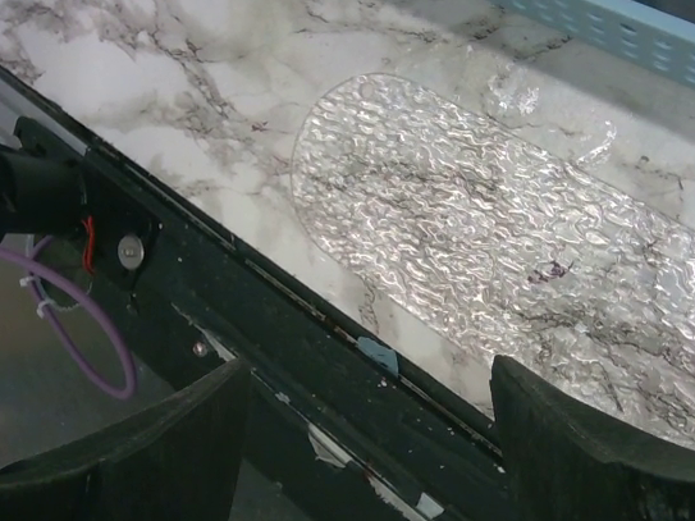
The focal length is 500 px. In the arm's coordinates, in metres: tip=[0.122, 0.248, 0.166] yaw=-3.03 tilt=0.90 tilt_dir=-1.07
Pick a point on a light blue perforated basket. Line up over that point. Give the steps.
Light blue perforated basket: pixel (691, 55)
Where the gripper would land: (499, 322)
Error right in the picture ≈ 0.090 m
Error up in the picture ≈ 0.115 m
Picture right, in the arm's axes = (cos(yaw), sin(yaw)) = (cos(-3.03), sin(-3.03)) = (-0.994, -0.111)
Picture up, in the arm's axes = (-sin(yaw), cos(yaw)) = (0.111, -0.994)
Move = error right × picture right + error up × picture up = 0.090 × (-0.994, -0.111) + 0.115 × (0.111, -0.994) = (-0.077, -0.124) m
New position = tip + move = (0.122, 0.248) + (-0.077, -0.124) = (0.045, 0.124) m
Distance to move = √((-0.077)² + (-0.124)²) = 0.146 m
Already lined up (within 0.02 m)? 0.146 ≥ 0.02, so no
